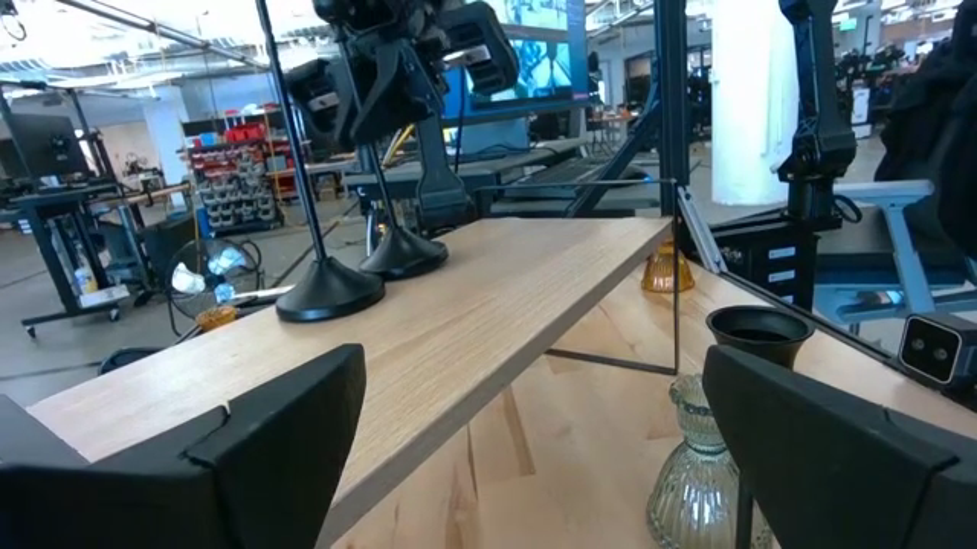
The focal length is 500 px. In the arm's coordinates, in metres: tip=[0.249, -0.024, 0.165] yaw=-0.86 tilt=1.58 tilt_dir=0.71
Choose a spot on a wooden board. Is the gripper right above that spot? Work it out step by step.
Wooden board: pixel (463, 322)
Going straight down, the gripper lands at: (557, 531)
Error right in the picture ≈ -0.032 m
Error up in the picture ≈ 0.137 m
Picture right, in the arm's axes = (cos(yaw), sin(yaw)) = (cos(-0.86), sin(-0.86)) = (0.652, -0.758)
Picture up, in the arm's axes = (-sin(yaw), cos(yaw)) = (0.758, 0.652)
Move = error right · picture right + error up · picture up = -0.032 · (0.652, -0.758) + 0.137 · (0.758, 0.652) = (0.083, 0.114) m
Goal = tip + move = (0.249, -0.024) + (0.083, 0.114) = (0.332, 0.090) m
Distance to move = √(0.083² + 0.114²) = 0.141 m
Lined up (within 0.02 m)? 0.141 ≥ 0.02, so no
